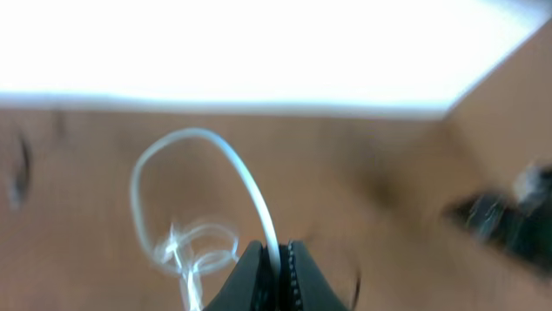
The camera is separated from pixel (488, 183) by 0.846 m.
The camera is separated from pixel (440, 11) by 0.602 m.
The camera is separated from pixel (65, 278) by 0.374 m.
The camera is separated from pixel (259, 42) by 0.534 m.
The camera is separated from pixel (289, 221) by 0.540 m.
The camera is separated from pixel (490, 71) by 0.845 m.
